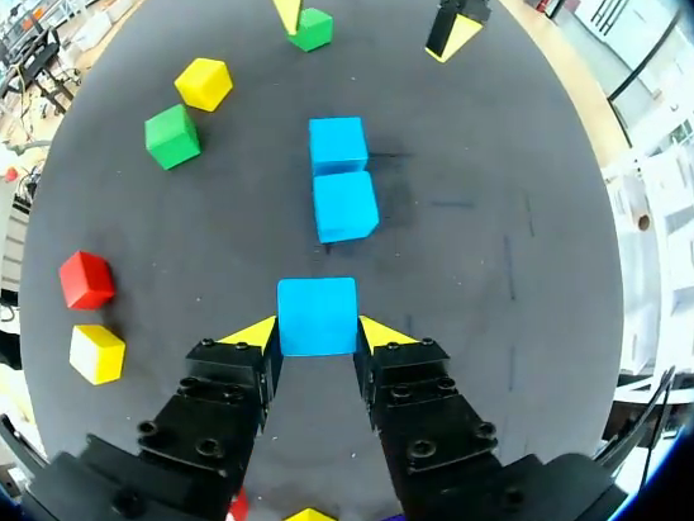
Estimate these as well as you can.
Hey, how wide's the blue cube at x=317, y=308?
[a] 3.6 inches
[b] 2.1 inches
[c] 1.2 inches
[c]
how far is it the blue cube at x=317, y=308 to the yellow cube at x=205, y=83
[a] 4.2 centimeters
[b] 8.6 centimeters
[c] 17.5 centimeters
[c]
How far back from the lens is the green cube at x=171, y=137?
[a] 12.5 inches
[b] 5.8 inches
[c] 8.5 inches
[b]
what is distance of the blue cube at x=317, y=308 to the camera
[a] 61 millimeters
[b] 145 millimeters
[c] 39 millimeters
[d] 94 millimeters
[d]
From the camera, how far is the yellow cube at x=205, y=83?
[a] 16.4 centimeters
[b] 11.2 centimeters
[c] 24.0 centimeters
[a]
